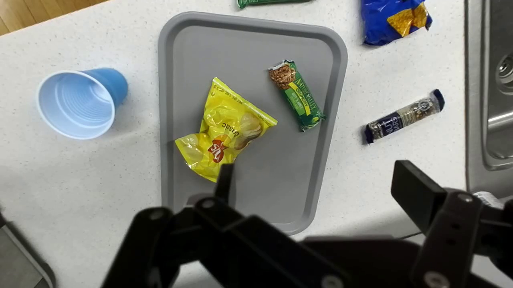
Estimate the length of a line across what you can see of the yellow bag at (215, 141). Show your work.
Physical size ~ 14.7 cm
Edges: (194, 171), (245, 100)
Size in pixels = sqrt((245 - 194)**2 + (171 - 100)**2) = 87 px
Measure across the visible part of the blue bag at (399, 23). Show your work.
Physical size ~ 9.8 cm
Edges: (363, 23), (431, 23)
Size in pixels = 431 - 363 = 68 px
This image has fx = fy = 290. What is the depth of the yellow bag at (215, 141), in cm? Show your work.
Distance from the camera = focal length * physical size / size in pixels = 290 * 14.7 / 87 = 49.0 cm
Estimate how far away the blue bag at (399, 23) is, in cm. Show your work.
Distance from the camera = focal length * physical size / size in pixels = 290 * 9.8 / 68 = 41.8 cm
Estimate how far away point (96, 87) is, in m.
0.473
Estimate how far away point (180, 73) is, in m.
0.481
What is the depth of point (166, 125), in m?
0.498
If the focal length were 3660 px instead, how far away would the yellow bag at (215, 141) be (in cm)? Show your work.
Distance from the camera = focal length * physical size / size in pixels = 3660 * 14.7 / 87 = 618.4 cm
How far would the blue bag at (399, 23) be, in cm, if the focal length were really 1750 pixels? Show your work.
Distance from the camera = focal length * physical size / size in pixels = 1750 * 9.8 / 68 = 252.2 cm
